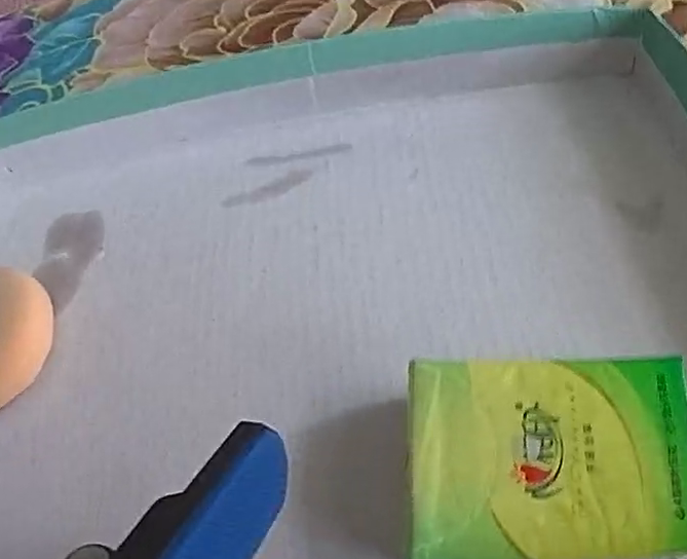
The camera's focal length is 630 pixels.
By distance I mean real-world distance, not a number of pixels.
- Estimate the distance that separates pixel 305,46 and pixel 628,35.
- My estimate is 4.6 in.
- Is pixel 421,240 or is pixel 79,132 the farther one from the camera?
- Pixel 79,132 is deeper.
- depth from camera for pixel 305,46
- 8.1 in, roughly.
- What's the as-the-crow-flies distance from pixel 299,146 to pixel 159,434?
- 4.2 in or so.
- State how much farther from the camera pixel 628,35 is than pixel 159,434.
- My estimate is 1.1 in.
